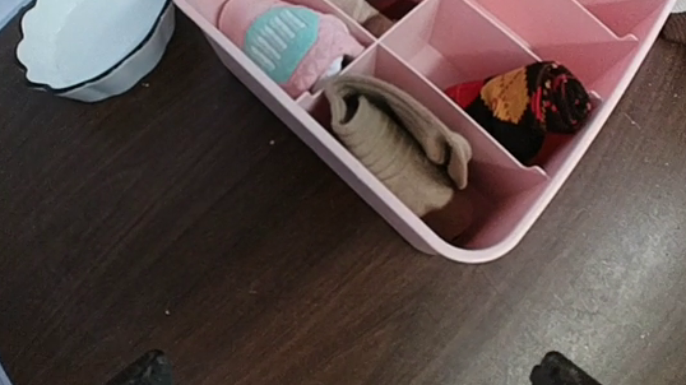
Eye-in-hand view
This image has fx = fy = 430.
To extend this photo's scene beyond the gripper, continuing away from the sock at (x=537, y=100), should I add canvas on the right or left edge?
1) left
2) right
1)
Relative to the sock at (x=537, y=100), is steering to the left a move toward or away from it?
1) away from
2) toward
1)
